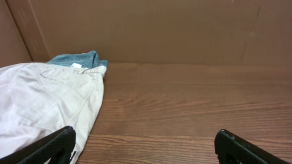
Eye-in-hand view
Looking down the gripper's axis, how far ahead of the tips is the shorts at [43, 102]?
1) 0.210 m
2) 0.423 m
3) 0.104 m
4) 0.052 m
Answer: 1) 0.210 m
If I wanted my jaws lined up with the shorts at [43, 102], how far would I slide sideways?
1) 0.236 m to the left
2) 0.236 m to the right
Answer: 1) 0.236 m to the left
